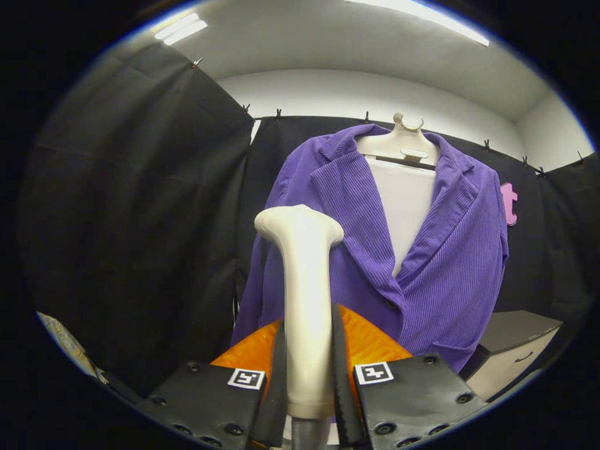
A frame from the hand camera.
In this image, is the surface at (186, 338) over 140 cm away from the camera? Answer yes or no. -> no
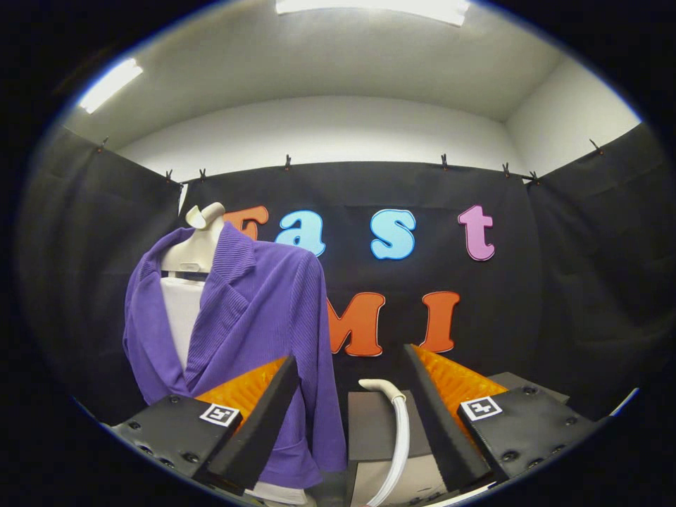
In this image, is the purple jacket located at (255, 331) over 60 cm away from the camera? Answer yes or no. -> no
